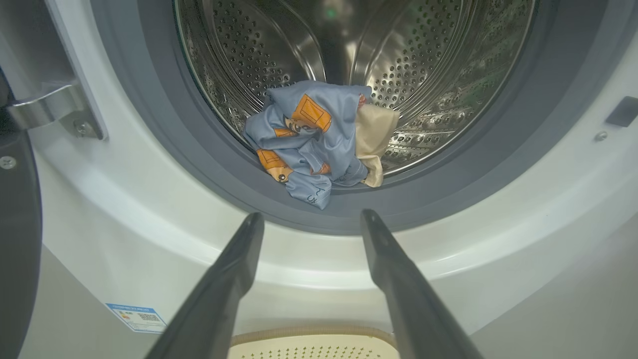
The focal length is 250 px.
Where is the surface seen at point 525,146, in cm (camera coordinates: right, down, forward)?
(15.8, -2.1, 18.1)

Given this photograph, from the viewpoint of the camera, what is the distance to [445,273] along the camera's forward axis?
264 millimetres

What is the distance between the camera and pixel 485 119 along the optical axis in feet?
0.713

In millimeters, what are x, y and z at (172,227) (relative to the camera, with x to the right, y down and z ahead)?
(-133, 49, 218)

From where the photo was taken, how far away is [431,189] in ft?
0.765

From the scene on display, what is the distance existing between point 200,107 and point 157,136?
1.80 inches

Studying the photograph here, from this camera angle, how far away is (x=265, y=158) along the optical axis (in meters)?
0.247

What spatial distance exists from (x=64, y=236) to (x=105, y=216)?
0.207 feet

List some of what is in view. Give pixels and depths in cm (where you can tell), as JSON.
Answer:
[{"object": "blue label sticker", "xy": [136, 318], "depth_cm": 33.3}, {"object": "clothes", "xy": [311, 144], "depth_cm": 24.6}, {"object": "metal hinge", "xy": [50, 107], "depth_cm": 13.0}, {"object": "steel drum", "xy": [428, 69]}, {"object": "blue-grey gasket", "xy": [169, 149], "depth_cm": 16.9}]

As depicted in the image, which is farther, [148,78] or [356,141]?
[356,141]

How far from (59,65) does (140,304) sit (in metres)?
0.301

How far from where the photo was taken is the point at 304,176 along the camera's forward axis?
251mm

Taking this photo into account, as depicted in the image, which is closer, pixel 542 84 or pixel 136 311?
pixel 542 84

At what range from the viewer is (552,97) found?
0.538 feet

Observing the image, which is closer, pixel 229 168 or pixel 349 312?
pixel 229 168

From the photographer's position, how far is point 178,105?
161 millimetres

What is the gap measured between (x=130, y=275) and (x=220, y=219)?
13.4cm

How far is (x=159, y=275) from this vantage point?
9.87 inches
